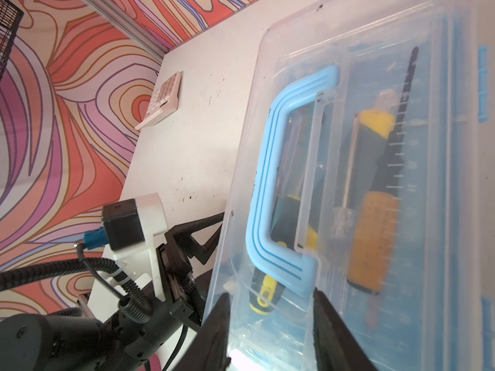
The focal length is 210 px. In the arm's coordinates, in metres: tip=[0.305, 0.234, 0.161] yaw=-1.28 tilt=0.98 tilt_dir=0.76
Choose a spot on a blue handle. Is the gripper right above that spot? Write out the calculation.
Blue handle: pixel (272, 179)
Going straight down, the gripper lands at: (349, 284)
Gap right in the image ≈ -0.008 m
Gap up in the image ≈ 0.066 m
Image right, in the arm's axes = (cos(yaw), sin(yaw)) = (cos(-1.28), sin(-1.28)) = (0.287, -0.958)
Image up, in the arm's axes = (-sin(yaw), cos(yaw)) = (0.958, 0.287)
Move = gap right × image right + gap up × image up = -0.008 × (0.287, -0.958) + 0.066 × (0.958, 0.287) = (0.061, 0.027) m
Goal = tip + move = (0.305, 0.234) + (0.061, 0.027) = (0.366, 0.261) m
Distance to move = √(0.061² + 0.027²) = 0.067 m
Lined up (within 0.02 m)? 0.067 ≥ 0.02, so no
